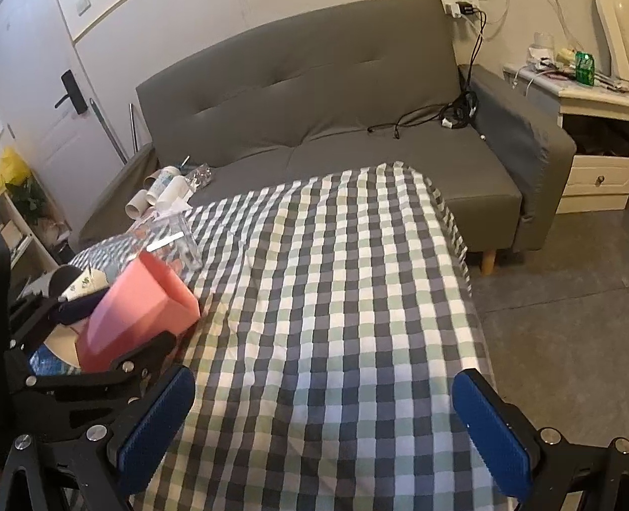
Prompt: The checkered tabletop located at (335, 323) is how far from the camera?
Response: 7.6 inches.

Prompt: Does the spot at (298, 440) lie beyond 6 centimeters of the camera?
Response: Yep.

